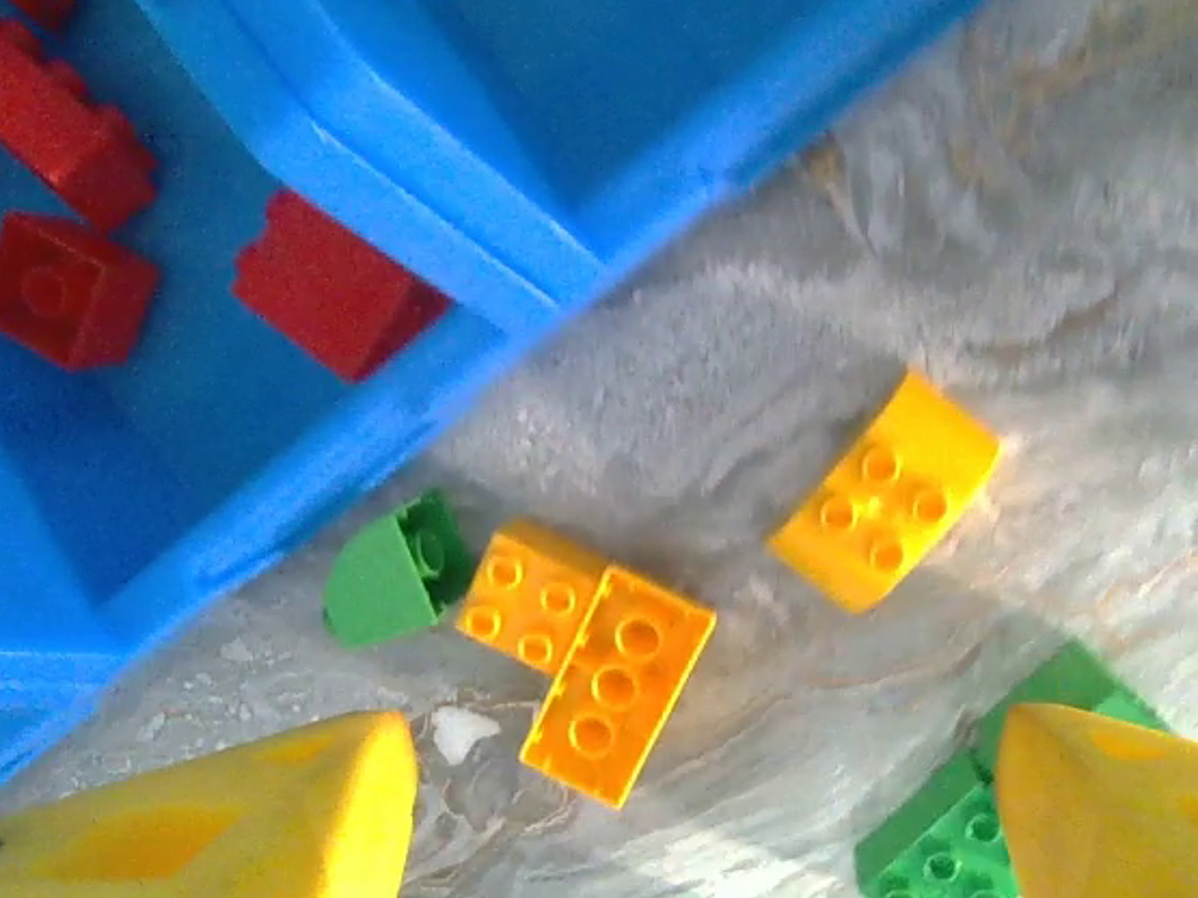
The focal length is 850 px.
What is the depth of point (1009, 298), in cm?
22.1
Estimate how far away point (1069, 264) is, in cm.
21.7
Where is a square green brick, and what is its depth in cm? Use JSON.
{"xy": [1071, 678], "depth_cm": 22.1}
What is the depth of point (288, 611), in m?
0.262
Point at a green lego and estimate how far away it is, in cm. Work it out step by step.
Location: (409, 564)
Opposite edges: (324, 616), (461, 542)
Apparent span = √((461 − 324)² + (616 − 542)²) = 156 px
Physical span ≈ 4.1 cm
Distance = focal length × physical span / apparent span = 850 × 4.1 / 156 = 22.3 cm
